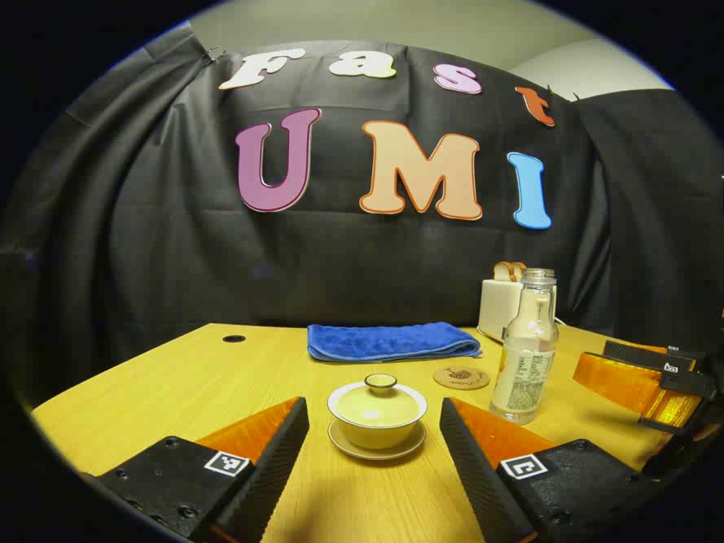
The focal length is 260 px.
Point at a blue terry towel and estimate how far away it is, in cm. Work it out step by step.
Pixel: (433, 340)
Edge pixels: (308, 344), (476, 340)
Apparent size = sqrt((476 - 308)^2 + (344 - 340)^2) = 168 px
Real size: about 31.4 cm
Distance from the camera = focal length * real size / apparent size = 260 * 31.4 / 168 = 48.6 cm
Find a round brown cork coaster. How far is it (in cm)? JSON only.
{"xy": [459, 377], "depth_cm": 36.1}
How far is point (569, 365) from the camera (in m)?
0.374
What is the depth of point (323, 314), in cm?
66.3
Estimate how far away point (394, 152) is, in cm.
59.6
